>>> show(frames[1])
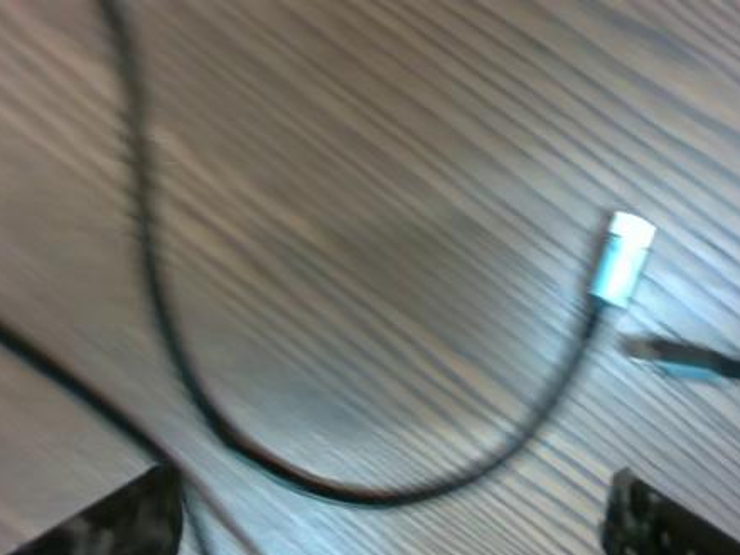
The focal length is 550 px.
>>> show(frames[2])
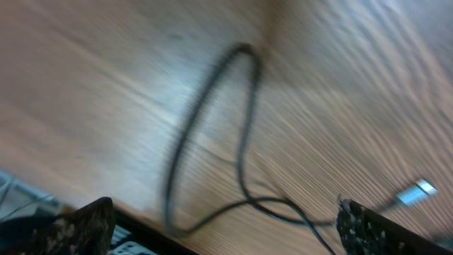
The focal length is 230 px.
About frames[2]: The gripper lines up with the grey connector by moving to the right.
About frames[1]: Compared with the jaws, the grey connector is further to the right in the image.
